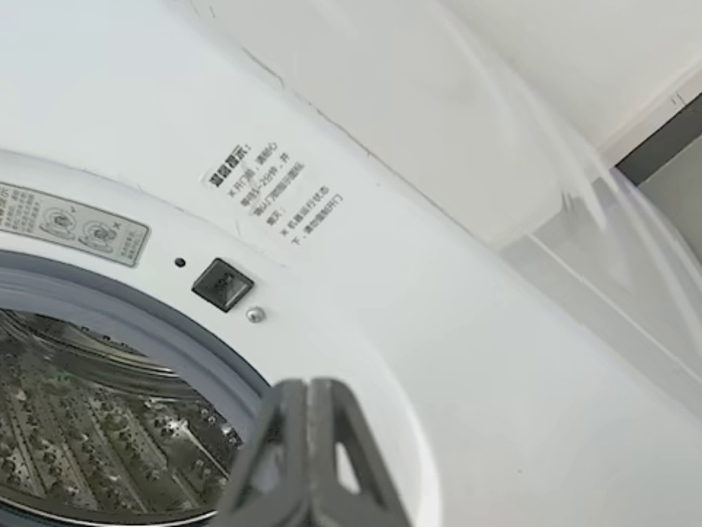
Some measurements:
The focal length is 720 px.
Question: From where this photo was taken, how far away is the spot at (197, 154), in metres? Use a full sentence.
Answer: The camera is separated from the spot at (197, 154) by 0.281 m.

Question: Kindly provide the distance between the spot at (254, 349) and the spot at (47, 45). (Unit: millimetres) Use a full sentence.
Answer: The straight-line distance between the spot at (254, 349) and the spot at (47, 45) is 169 mm.

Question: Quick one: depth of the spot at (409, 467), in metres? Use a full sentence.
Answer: The spot at (409, 467) is at a depth of 0.391 m.

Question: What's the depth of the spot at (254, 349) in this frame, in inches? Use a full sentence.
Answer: The spot at (254, 349) has a depth from the camera of 14.2 in.

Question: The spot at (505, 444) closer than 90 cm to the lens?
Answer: yes

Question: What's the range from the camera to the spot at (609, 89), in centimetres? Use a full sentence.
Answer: From the lens, the spot at (609, 89) is about 89.4 cm away.

